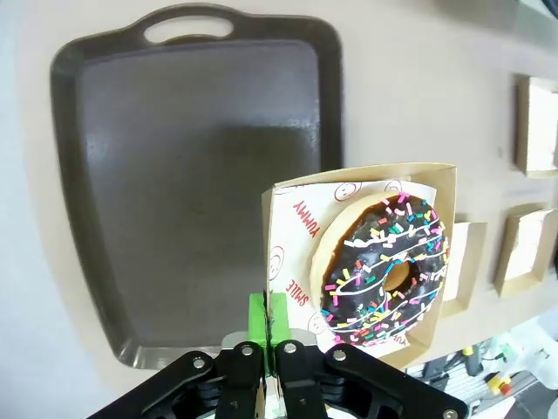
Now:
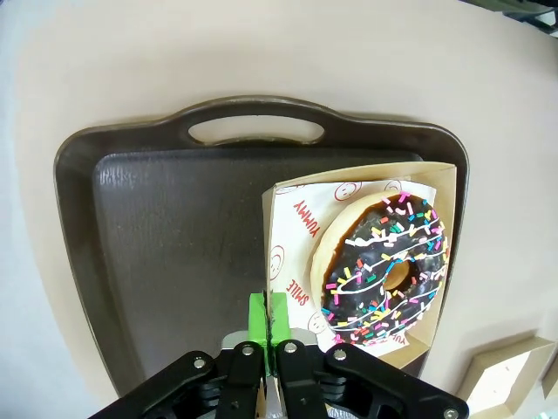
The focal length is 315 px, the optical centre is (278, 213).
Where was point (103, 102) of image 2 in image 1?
[85, 28]
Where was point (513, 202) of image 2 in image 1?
[400, 80]
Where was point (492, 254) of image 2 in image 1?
[389, 123]
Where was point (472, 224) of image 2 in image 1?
[363, 96]
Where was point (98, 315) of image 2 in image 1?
[69, 190]
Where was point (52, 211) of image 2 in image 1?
[40, 113]
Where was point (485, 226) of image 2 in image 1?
[376, 98]
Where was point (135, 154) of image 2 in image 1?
[106, 58]
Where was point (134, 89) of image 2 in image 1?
[108, 17]
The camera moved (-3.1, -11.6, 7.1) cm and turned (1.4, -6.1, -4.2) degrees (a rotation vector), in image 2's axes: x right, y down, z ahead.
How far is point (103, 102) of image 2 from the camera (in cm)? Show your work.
Same point in image 1: (85, 28)
Lens distortion: too large to triangulate
Estimated depth ≈ 19.3 cm
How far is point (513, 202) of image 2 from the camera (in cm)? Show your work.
Same point in image 1: (400, 80)
Lens distortion: too large to triangulate
Estimated depth ≈ 22.2 cm
